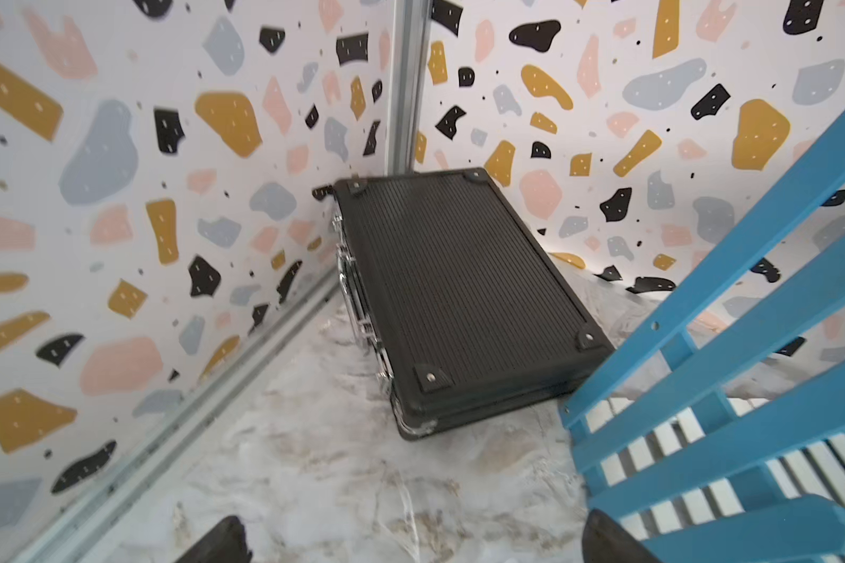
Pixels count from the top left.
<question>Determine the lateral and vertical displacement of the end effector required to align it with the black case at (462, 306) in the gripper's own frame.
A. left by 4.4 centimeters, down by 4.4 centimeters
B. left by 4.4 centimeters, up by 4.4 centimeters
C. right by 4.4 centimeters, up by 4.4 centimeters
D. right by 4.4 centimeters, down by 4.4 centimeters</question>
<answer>D.</answer>
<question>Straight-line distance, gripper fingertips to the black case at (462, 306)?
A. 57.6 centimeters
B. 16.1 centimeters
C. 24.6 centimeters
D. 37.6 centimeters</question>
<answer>C.</answer>
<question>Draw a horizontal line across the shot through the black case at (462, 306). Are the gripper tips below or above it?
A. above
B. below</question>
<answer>B.</answer>
